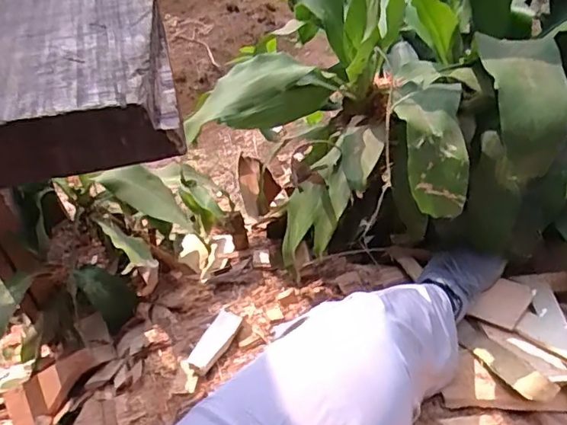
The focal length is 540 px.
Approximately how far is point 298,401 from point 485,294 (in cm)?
62.8

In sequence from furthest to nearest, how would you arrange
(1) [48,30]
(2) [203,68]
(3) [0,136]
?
1. (2) [203,68]
2. (1) [48,30]
3. (3) [0,136]

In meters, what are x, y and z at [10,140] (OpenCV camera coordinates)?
(-0.090, -0.024, 0.178)

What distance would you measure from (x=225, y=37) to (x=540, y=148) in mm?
2333

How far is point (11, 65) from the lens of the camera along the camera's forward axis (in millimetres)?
197

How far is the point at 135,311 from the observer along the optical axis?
1.014m

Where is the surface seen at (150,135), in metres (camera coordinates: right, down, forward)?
(-0.047, -0.027, 0.191)

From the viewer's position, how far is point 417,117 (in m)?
0.696

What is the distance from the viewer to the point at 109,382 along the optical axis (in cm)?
92.8

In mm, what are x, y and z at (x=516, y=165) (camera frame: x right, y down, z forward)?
(289, -58, 667)

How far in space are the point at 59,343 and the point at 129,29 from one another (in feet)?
3.733

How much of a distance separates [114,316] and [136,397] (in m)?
0.198

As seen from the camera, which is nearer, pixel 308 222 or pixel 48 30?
pixel 48 30

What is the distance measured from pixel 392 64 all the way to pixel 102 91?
2.602ft

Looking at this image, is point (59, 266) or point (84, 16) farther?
point (59, 266)

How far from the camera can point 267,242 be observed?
3.577 ft

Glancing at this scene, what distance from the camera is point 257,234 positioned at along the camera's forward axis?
1.106m

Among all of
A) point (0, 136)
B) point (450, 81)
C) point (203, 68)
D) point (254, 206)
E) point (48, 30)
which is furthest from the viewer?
point (203, 68)

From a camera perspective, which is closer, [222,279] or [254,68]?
[254,68]

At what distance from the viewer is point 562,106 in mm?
633

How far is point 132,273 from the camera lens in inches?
42.86

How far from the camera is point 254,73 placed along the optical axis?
2.415 ft

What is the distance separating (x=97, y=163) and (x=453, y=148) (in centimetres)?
57.5
